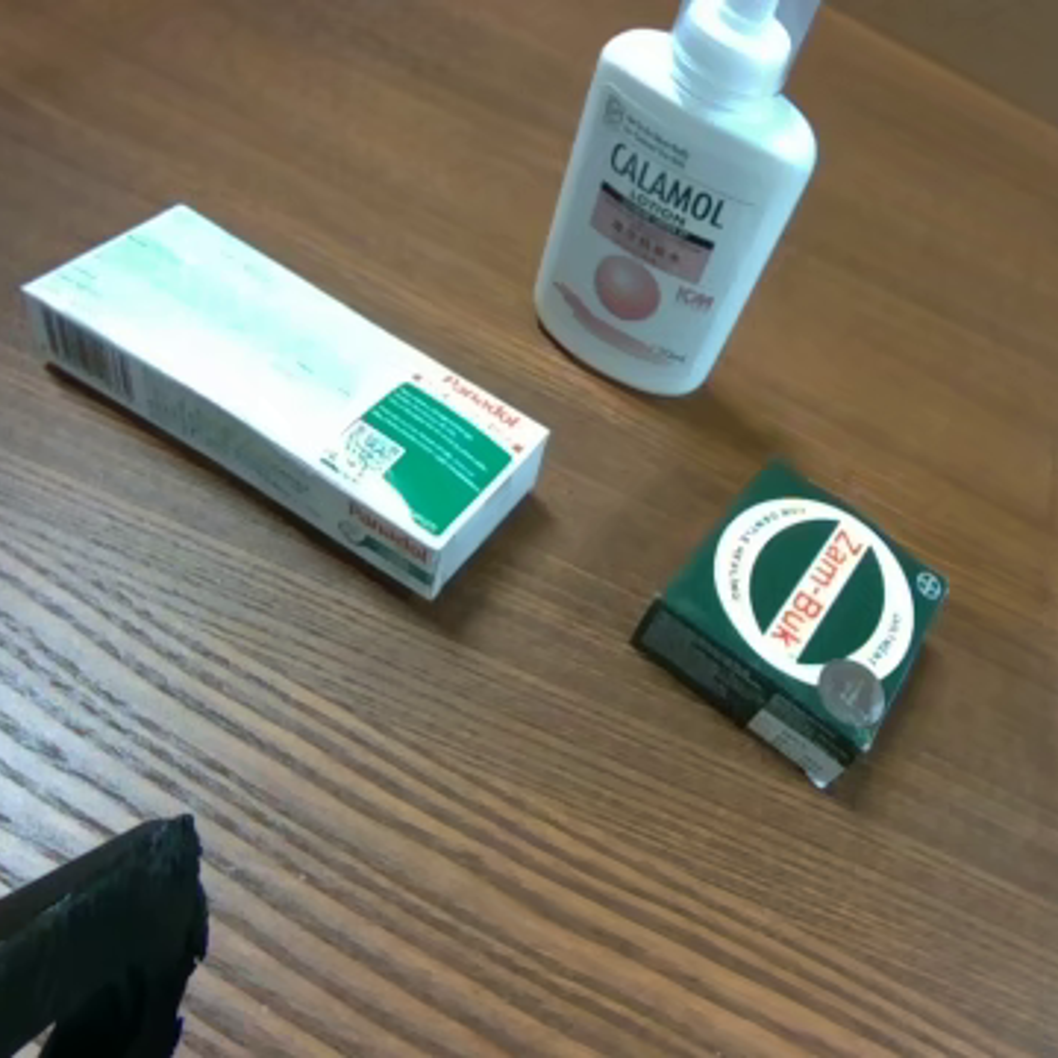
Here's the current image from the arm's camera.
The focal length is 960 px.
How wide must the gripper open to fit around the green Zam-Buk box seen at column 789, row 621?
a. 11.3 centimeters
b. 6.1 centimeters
b
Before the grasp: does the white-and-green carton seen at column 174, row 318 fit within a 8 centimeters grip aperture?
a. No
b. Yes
b
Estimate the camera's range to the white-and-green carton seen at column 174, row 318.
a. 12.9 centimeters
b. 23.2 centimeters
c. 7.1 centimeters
b
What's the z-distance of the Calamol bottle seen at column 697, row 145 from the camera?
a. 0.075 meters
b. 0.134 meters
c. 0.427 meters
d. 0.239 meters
d
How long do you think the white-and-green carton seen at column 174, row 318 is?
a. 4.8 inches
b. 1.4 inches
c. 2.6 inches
a
